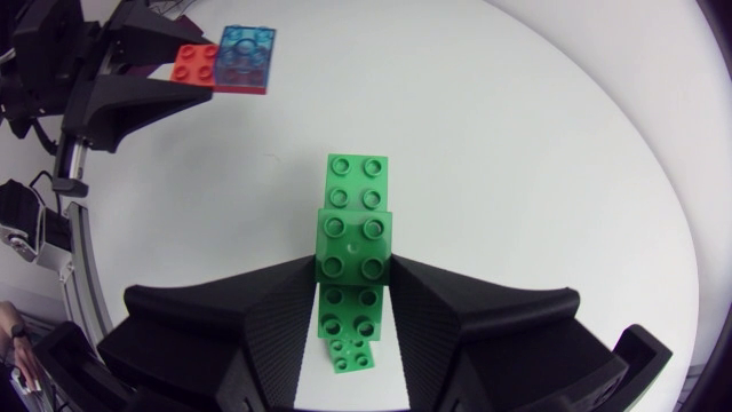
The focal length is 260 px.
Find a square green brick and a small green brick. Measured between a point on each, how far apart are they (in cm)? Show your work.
Square green brick: pixel (355, 230), depth ≈ 10.7 cm
Small green brick: pixel (357, 177), depth ≈ 13.1 cm
Gap across the image ≈ 2.3 cm
Depth gap = 13.1 - 10.7 = 2.4 cm
Total distance = sqrt(gap across the image^2 + depth gap^2) = sqrt(2.3^2 + 2.4^2) = 3.3 cm
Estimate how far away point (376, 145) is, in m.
0.261
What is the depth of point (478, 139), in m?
0.261
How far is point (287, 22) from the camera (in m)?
0.374
